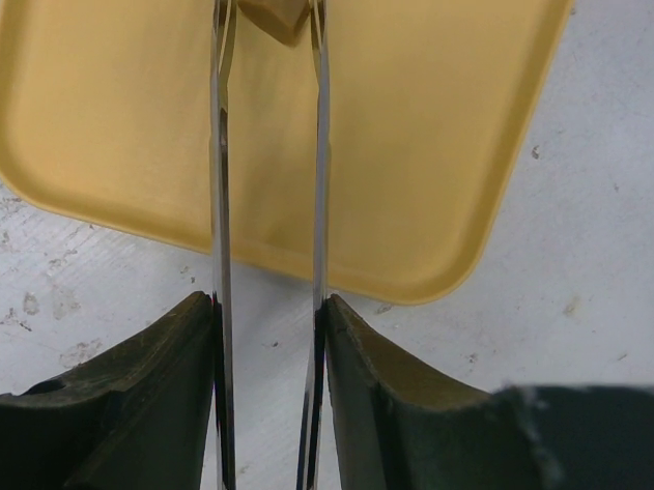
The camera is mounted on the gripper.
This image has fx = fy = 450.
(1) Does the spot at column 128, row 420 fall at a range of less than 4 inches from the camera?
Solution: yes
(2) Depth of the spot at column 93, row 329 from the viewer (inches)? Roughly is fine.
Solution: 8 inches
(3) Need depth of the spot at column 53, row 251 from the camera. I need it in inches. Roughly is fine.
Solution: 8 inches
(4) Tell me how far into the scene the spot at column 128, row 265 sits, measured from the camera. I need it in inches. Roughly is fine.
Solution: 8 inches
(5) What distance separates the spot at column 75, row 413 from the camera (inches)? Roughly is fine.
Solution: 2 inches
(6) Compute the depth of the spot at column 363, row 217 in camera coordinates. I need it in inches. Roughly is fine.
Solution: 8 inches
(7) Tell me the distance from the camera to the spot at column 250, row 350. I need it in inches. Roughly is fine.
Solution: 8 inches
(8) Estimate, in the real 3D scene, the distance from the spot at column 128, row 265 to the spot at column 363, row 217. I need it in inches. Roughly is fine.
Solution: 4 inches
